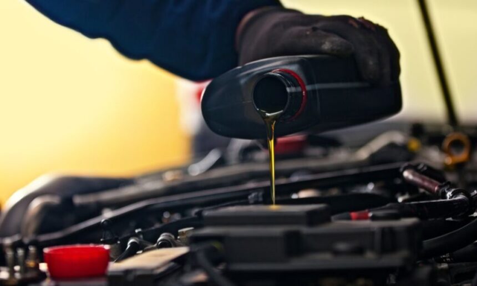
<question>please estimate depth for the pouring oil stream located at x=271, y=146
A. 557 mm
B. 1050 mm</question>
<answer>B. 1050 mm</answer>
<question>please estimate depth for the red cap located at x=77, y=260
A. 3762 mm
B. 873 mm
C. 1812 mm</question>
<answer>B. 873 mm</answer>
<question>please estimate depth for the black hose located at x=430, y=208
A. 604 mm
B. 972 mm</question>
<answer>B. 972 mm</answer>
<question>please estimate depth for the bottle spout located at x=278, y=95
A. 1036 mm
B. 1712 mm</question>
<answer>A. 1036 mm</answer>
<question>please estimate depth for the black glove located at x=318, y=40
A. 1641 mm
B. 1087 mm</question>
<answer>B. 1087 mm</answer>
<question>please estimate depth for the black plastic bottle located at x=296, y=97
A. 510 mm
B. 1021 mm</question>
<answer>B. 1021 mm</answer>
